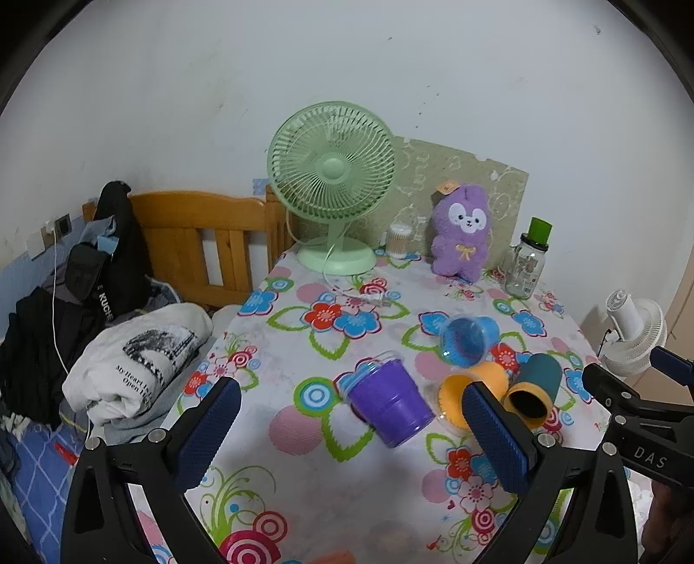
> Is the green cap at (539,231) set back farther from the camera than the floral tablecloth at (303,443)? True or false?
true
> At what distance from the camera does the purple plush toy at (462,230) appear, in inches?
21 inches
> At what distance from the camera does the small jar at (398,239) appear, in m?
0.60 meters
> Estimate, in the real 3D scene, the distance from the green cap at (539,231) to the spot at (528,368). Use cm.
34 centimeters
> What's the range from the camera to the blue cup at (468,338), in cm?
35 centimeters
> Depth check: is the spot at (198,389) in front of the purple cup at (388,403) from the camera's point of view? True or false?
false
